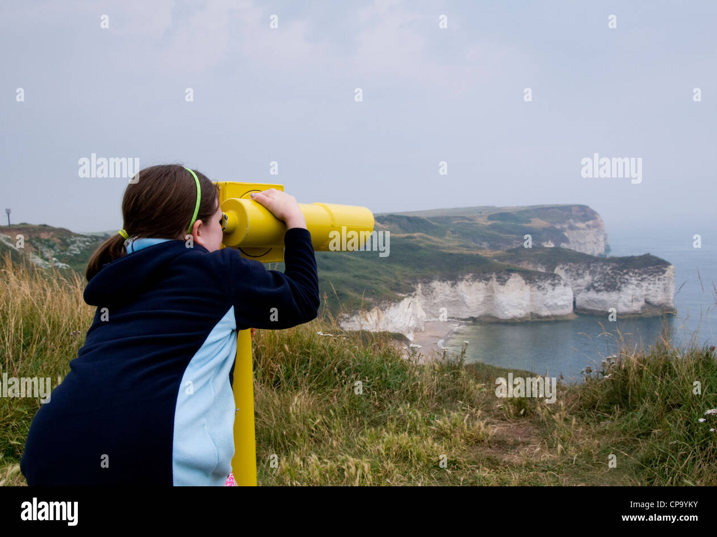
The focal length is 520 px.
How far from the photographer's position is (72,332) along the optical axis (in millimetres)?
4011

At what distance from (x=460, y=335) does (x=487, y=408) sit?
1683 mm

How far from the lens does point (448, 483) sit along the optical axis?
2.87 meters

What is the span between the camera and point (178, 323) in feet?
4.46

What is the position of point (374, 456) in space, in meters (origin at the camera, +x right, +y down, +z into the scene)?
(0.09, 1.10, 3.05)

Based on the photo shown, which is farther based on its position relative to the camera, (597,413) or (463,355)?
(463,355)

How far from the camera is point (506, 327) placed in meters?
14.0

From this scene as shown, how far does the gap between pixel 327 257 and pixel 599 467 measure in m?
10.6

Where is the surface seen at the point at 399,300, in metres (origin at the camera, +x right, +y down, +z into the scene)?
(0.47, 0.36, 5.93)

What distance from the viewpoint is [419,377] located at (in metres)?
4.15

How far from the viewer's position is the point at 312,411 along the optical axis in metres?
3.51

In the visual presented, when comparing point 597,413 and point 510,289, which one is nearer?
point 597,413

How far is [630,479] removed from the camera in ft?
9.35

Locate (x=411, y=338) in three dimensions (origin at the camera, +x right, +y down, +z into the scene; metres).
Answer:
(0.53, 0.70, 5.21)

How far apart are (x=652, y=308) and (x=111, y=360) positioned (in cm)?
513

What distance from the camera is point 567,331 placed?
928 cm

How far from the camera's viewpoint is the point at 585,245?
3841 cm

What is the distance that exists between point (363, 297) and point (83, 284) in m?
2.96

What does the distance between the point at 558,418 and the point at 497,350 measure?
2836 millimetres

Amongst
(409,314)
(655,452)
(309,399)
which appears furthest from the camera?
(409,314)

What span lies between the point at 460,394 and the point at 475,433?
0.75m

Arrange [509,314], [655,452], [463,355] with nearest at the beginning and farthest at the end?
[655,452] < [463,355] < [509,314]

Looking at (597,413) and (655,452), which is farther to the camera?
(597,413)
